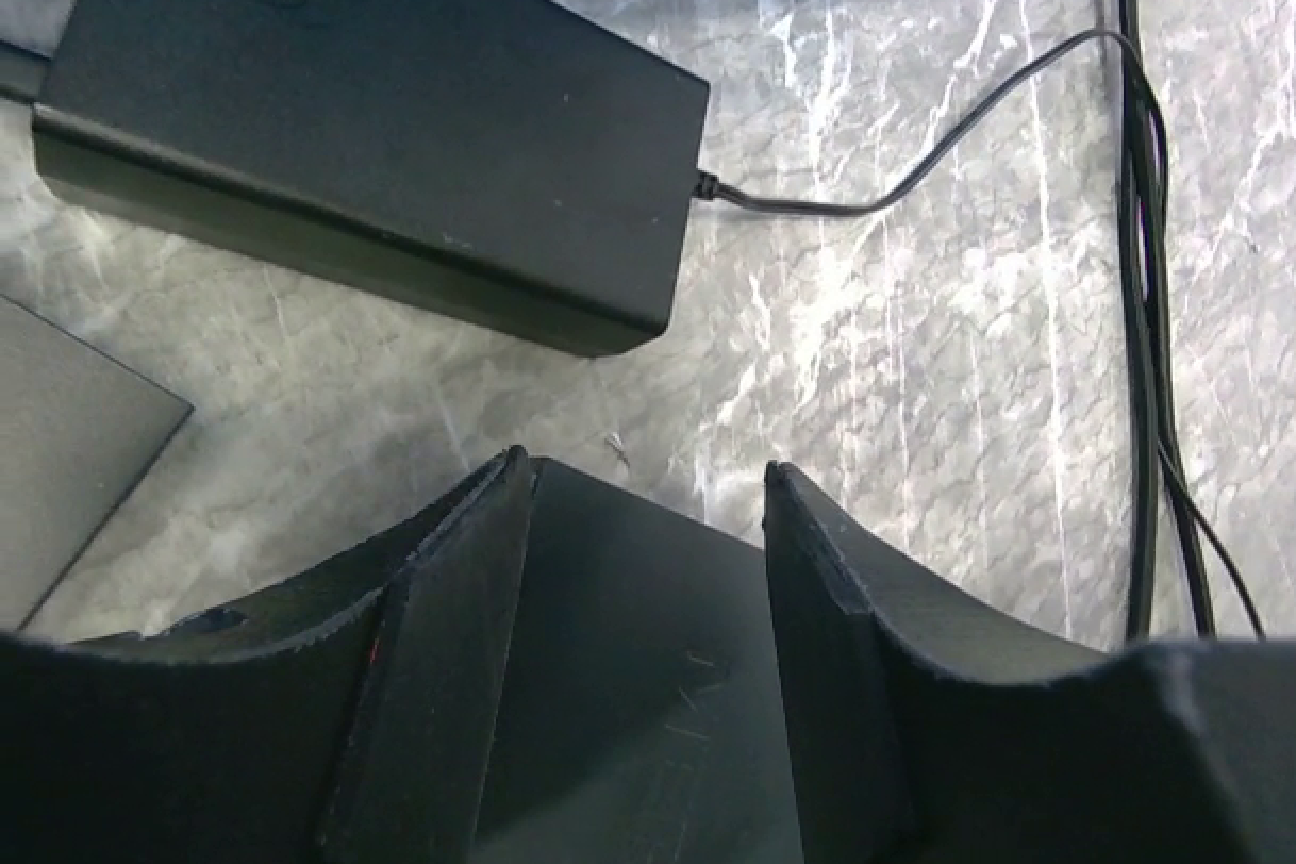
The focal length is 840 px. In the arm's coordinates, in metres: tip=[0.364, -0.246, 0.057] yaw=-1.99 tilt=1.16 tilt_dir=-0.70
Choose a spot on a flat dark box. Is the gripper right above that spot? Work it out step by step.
Flat dark box: pixel (618, 713)
Spot straight below the gripper: (588, 483)
Error right in the image ≈ 0.008 m
Error up in the image ≈ -0.045 m
Image right, in the arm's axes = (cos(yaw), sin(yaw)) = (cos(-1.99), sin(-1.99)) = (-0.407, -0.913)
Image up, in the arm's axes = (-sin(yaw), cos(yaw)) = (0.913, -0.407)
Move = error right * image right + error up * image up = 0.008 * (-0.407, -0.913) + (-0.045) * (0.913, -0.407) = (-0.044, 0.011) m
Goal = tip + move = (0.364, -0.246) + (-0.044, 0.011) = (0.320, -0.235) m
Distance to move = sqrt((-0.044)^2 + 0.011^2) = 0.045 m
Lined up (within 0.02 m)? 0.045 >= 0.02, so no
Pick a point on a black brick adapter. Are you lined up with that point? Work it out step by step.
Black brick adapter: pixel (362, 139)
Spot straight below the gripper: (588, 483)
Error right in the image ≈ -0.052 m
Error up in the image ≈ 0.052 m
Image right, in the arm's axes = (cos(yaw), sin(yaw)) = (cos(-1.99), sin(-1.99)) = (-0.407, -0.913)
Image up, in the arm's axes = (-sin(yaw), cos(yaw)) = (0.913, -0.407)
Move = error right * image right + error up * image up = -0.052 * (-0.407, -0.913) + 0.052 * (0.913, -0.407) = (0.069, 0.026) m
Goal = tip + move = (0.364, -0.246) + (0.069, 0.026) = (0.433, -0.220) m
Distance to move = sqrt(0.069^2 + 0.026^2) = 0.074 m
Lined up (within 0.02 m)? 0.074 >= 0.02, so no
